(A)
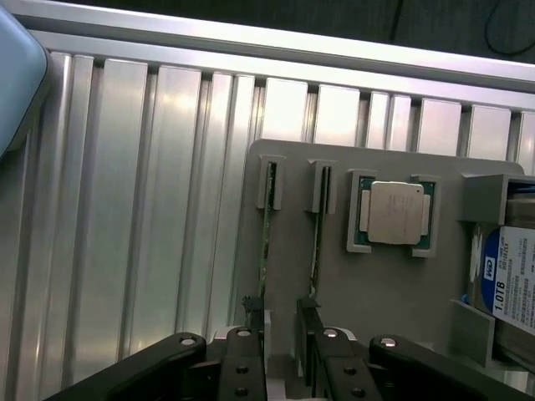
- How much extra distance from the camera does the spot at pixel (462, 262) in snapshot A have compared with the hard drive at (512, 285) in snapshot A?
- 4.6 cm
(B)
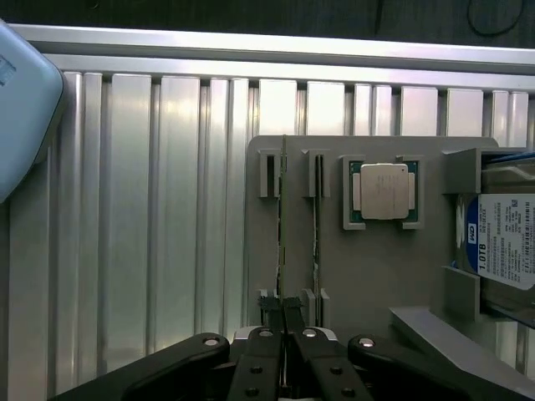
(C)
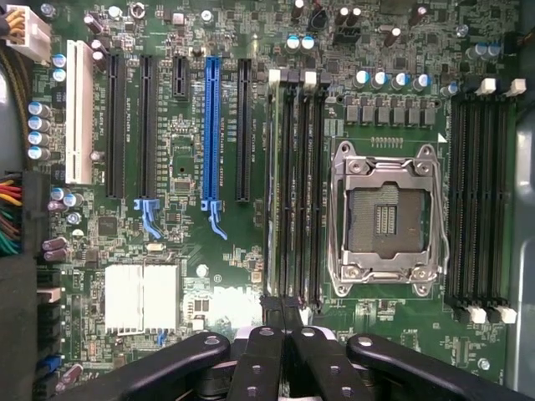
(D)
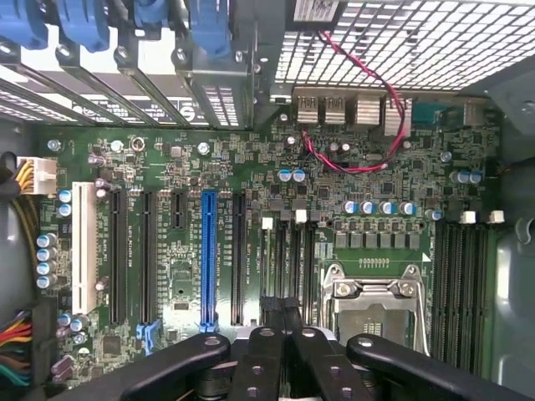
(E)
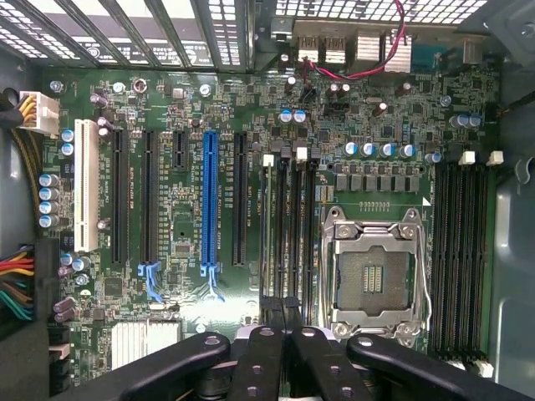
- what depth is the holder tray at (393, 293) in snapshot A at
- 24.3 cm
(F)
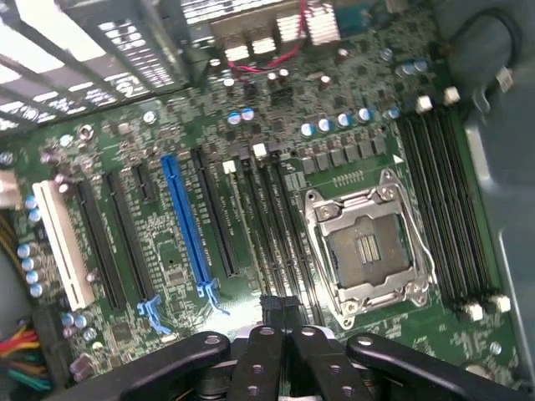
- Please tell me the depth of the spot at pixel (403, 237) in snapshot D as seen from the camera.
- 23.1 cm
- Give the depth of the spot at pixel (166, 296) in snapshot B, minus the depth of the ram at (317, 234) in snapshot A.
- 4.6 cm
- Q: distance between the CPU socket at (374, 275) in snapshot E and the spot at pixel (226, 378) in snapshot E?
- 16.6 cm
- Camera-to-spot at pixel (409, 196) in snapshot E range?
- 23.9 cm
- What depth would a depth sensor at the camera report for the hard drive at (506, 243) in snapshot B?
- 21.2 cm
